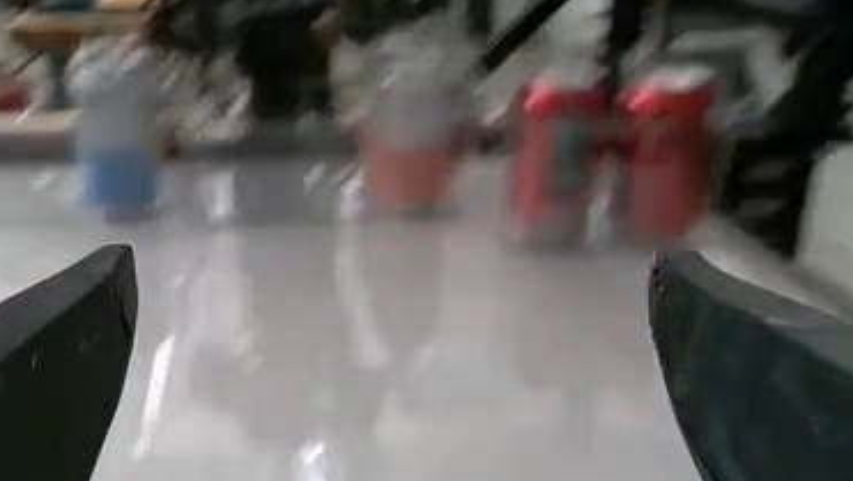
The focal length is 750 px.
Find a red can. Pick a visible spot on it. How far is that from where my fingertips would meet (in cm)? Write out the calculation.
Where the fingertips would meet: pixel (396, 287), depth ≈ 11.0 cm
Red can: pixel (667, 102), depth ≈ 52.6 cm
Ahead = object depth - fingertip depth = 52.6 - 11.0 = 41.6 cm
Right of the fingertips ≈ 23.1 cm
Down from the fingertips ≈ -5.8 cm
Total distance = √(ahead² + right² + down²) = √(41.6² + 23.1² + (-5.8)²) = 47.9 cm
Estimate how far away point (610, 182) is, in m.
0.547
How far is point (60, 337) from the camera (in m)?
0.082
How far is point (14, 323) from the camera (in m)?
0.079
